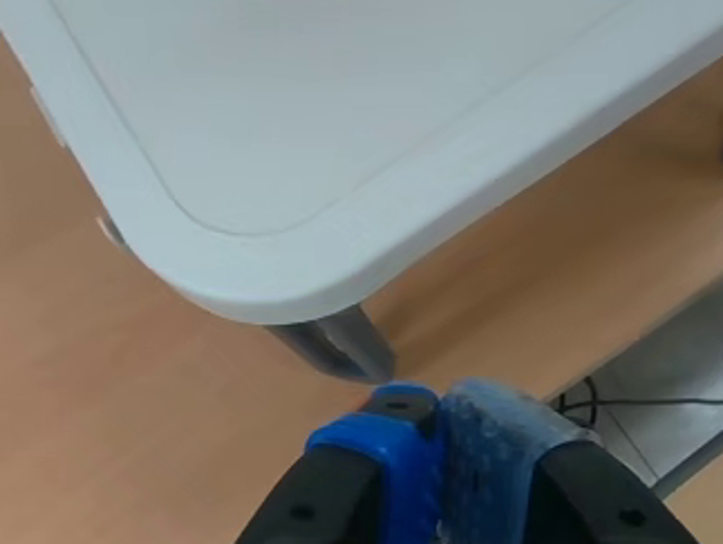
[request] What's the camera depth reading for the point at (238,72)?
[reply] 30.7 cm
[request] Distance from the point at (117,139) to the point at (489,482)?
[reply] 22.8 cm
[request] From where this photo was taken, how far away is the table located at (377,21)?
[reply] 30.5 cm
[request] What depth would a depth sensor at the camera report for the point at (318,122)?
[reply] 29.7 cm
[request] Camera distance of the point at (117,139)?
[reply] 30.5 cm
